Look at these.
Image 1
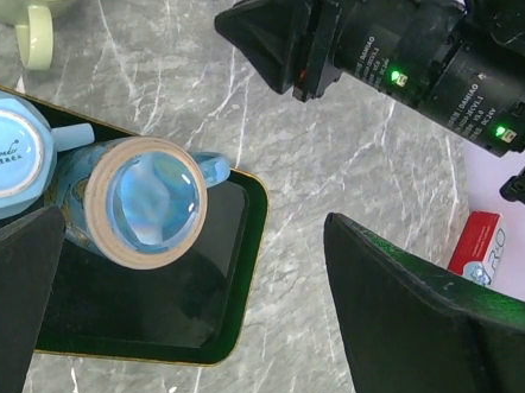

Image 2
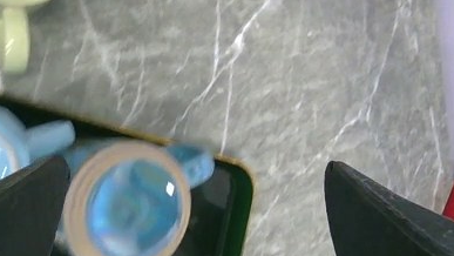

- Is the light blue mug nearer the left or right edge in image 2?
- Left
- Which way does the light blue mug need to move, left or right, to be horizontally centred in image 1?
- Right
